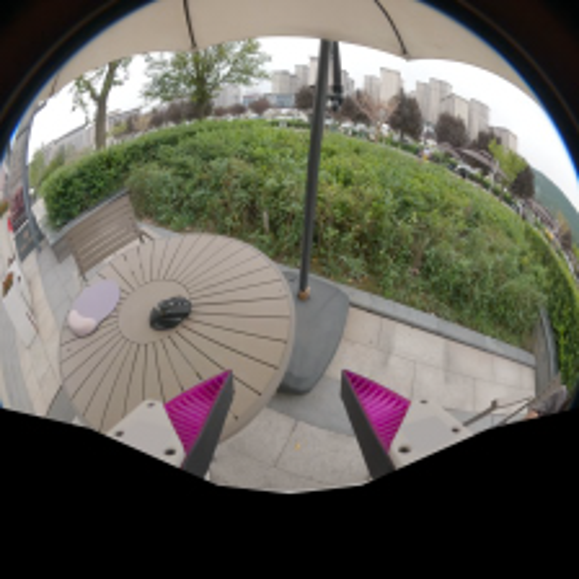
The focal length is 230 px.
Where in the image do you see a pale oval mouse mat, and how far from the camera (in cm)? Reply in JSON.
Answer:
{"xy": [96, 303], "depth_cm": 53.8}

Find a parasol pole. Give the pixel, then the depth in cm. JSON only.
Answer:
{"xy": [314, 182], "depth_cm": 92.6}

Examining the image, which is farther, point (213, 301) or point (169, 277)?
point (169, 277)

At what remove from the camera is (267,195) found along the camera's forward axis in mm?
1874

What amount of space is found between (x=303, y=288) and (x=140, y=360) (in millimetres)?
1068

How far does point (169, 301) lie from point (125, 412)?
320mm

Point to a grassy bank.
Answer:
(389,208)

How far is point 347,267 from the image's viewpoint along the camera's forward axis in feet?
5.732

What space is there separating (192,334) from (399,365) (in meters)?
1.323

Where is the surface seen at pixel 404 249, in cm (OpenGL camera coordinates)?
(88.4, 30.3, -157.1)

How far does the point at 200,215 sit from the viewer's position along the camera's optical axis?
2270 mm

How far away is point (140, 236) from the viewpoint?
3.808 ft

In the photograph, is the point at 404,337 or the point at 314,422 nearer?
the point at 314,422

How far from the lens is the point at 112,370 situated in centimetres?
40.5

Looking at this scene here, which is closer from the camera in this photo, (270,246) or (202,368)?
(202,368)

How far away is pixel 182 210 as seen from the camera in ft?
7.576

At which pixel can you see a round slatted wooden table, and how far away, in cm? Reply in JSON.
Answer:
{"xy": [221, 350], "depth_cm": 49.8}

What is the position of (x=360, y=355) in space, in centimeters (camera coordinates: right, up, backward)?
(46.1, -43.4, -138.1)

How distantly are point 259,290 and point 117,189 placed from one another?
363.7 cm

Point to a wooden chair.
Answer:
[99,228]

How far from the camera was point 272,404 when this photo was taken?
1.137 metres

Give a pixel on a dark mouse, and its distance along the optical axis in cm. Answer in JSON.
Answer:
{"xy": [171, 311], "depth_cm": 52.5}

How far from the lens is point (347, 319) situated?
1588 mm
